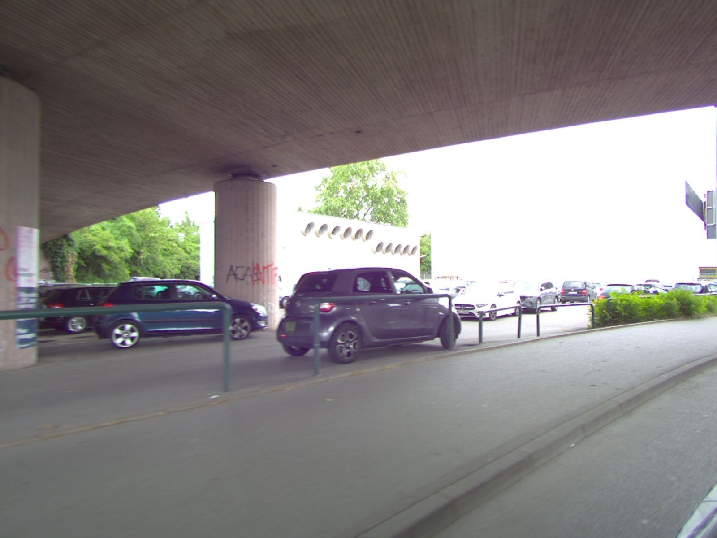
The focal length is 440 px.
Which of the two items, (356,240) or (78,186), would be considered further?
(356,240)

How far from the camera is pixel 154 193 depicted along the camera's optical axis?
54.2 feet

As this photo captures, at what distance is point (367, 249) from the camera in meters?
41.6

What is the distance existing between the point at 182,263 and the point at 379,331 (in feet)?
185

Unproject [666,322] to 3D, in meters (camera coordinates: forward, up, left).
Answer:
(12.51, -1.46, -8.79)

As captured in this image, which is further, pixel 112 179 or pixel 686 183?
pixel 686 183

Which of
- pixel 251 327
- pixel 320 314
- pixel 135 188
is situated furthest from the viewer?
pixel 135 188

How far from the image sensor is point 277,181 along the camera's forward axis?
14.0 m

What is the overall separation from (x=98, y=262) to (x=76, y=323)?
34.7 metres

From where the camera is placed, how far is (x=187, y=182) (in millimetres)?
15327

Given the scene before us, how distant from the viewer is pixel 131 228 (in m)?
47.5

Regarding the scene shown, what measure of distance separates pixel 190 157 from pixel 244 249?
290cm

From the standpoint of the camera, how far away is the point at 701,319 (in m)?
13.1

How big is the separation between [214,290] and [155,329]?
2014 mm

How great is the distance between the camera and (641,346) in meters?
8.26

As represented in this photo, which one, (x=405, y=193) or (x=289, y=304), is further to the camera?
(x=405, y=193)

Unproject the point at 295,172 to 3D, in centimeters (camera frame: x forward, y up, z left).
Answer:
(1459, 304, 206)

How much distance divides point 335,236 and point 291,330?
101 ft

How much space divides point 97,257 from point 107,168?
128 ft

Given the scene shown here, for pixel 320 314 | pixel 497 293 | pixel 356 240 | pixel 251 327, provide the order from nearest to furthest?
1. pixel 320 314
2. pixel 251 327
3. pixel 497 293
4. pixel 356 240

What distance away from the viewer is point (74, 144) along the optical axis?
11.6 metres

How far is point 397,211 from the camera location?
198 ft

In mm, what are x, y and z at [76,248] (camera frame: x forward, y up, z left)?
(41251, 1817, 25713)
